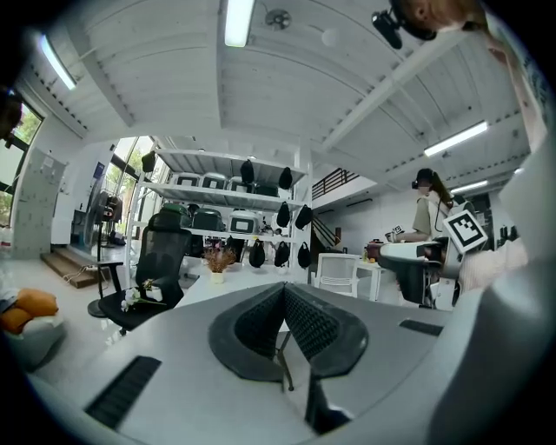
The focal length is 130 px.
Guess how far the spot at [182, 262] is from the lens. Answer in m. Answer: About 1.227m from the camera.
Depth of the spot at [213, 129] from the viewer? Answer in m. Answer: 1.803m or so.
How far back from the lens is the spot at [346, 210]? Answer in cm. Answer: 544.7cm.
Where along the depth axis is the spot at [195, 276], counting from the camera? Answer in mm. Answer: Around 1683mm.
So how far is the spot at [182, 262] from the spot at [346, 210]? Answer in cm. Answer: Around 587.4cm, point to point.
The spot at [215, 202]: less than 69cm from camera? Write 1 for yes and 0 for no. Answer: 0
